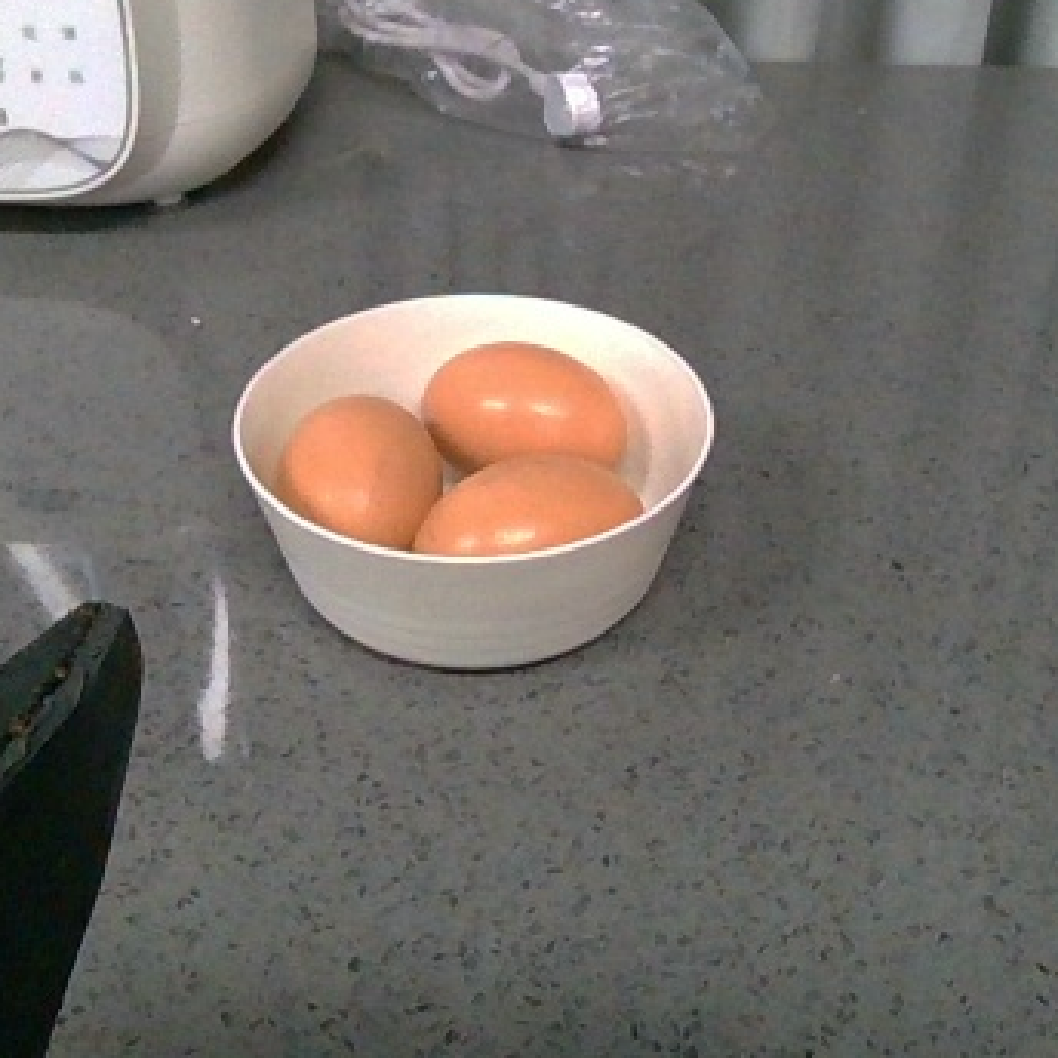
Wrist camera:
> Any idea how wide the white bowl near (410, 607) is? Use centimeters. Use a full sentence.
Edge to edge, the white bowl near (410, 607) spans 10.6 cm.
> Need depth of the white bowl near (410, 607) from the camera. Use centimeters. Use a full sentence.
Seen from the camera, the white bowl near (410, 607) lies at a depth of 27.0 cm.
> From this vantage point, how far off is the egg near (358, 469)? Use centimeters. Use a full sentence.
The distance from the camera to the egg near (358, 469) is 29.1 cm.
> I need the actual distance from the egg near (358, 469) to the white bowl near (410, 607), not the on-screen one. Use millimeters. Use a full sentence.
The distance separating the egg near (358, 469) and the white bowl near (410, 607) is roughly 39 mm.
